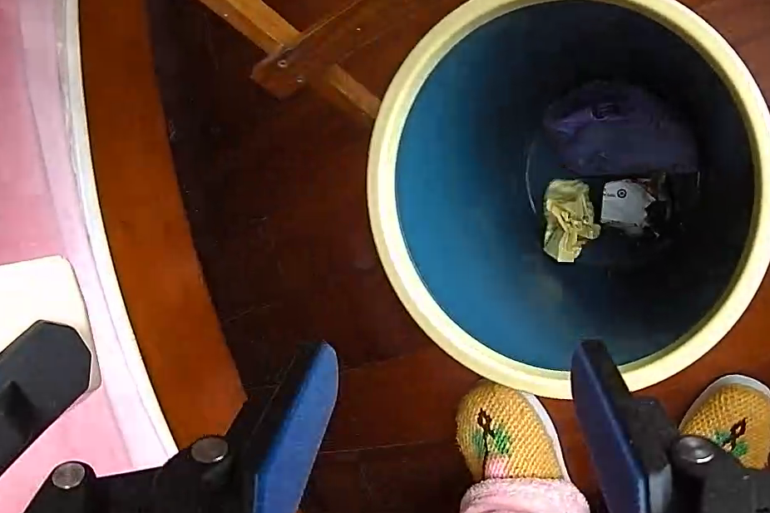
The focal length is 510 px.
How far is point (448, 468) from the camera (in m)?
0.62
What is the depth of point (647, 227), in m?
0.46
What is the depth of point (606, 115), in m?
0.43
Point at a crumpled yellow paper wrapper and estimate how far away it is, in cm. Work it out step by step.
Location: (569, 222)
Endpoints: (571, 180), (571, 263)
Size in the image = 263 − 180 = 83 px
Real size ≈ 8.2 cm
Distance from the camera = focal length × real size / size in the image = 510 × 8.2 / 83 = 50.4 cm
